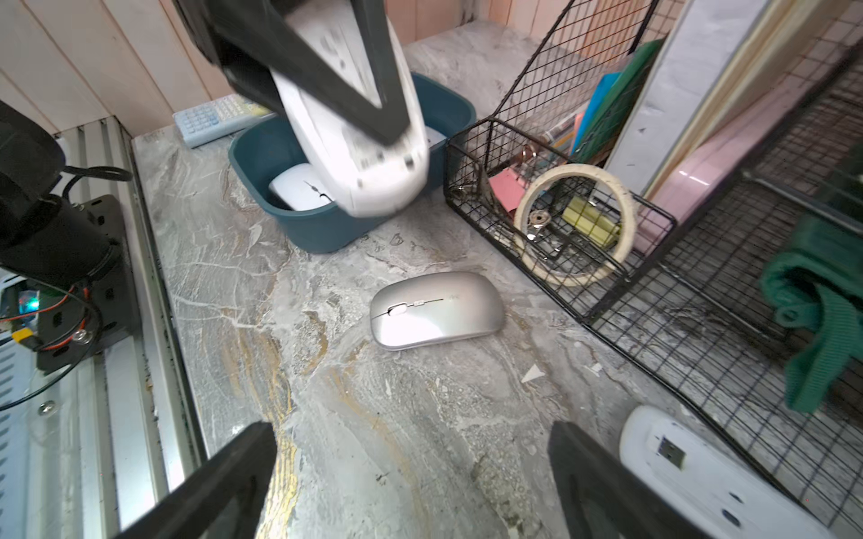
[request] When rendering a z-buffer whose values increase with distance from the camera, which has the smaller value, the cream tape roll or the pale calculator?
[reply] the cream tape roll
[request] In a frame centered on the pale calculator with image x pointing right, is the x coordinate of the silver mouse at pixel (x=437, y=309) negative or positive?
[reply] positive
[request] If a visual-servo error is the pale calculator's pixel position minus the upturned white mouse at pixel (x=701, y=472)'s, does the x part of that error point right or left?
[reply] left
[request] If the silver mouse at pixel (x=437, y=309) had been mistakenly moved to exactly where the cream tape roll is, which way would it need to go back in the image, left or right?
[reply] left
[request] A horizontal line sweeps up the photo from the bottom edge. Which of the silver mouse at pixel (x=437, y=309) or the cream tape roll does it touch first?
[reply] the silver mouse
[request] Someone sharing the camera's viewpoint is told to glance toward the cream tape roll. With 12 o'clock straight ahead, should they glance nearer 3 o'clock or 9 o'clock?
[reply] 3 o'clock
